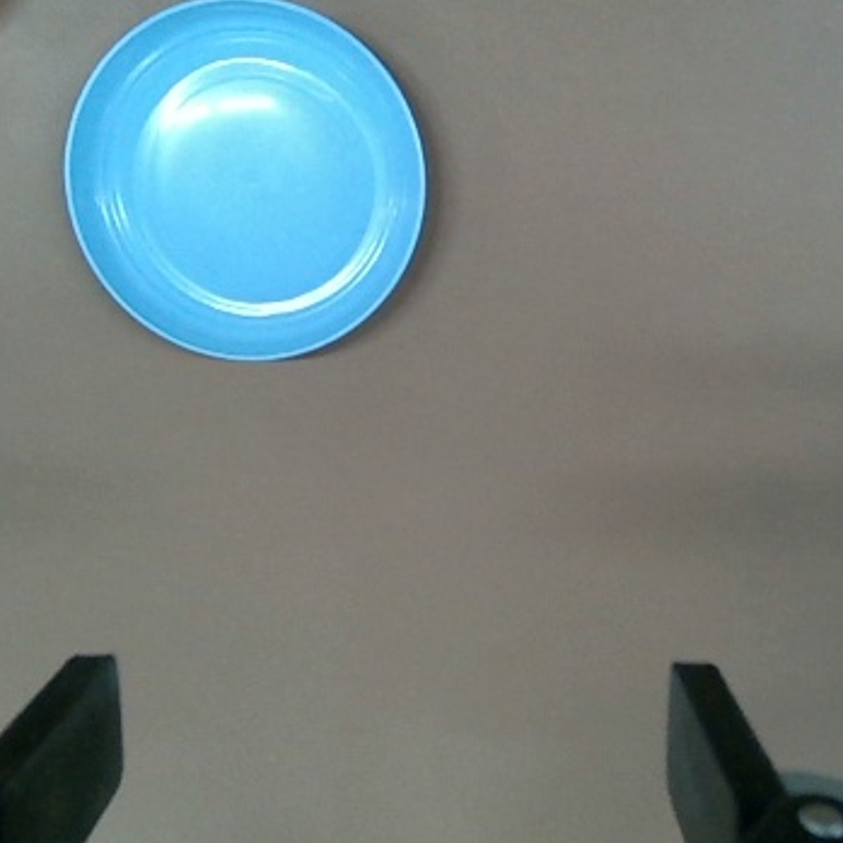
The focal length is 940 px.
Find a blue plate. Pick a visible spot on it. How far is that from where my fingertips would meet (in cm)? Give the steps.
Where the fingertips would meet: pixel (403, 684), depth ≈ 16.4 cm
Blue plate: pixel (247, 172), depth ≈ 53.3 cm
Forward = object depth − fingertip depth = 53.3 − 16.4 = 36.9 cm
Right of the fingertips ≈ -11.3 cm
Down from the fingertips ≈ -15.8 cm
Straight-line distance = √(forward² + right² + down²) = √(36.9² + (-11.3)² + (-15.8)²) = 41.7 cm
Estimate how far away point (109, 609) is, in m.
0.588
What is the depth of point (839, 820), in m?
0.103
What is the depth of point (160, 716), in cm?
60.2
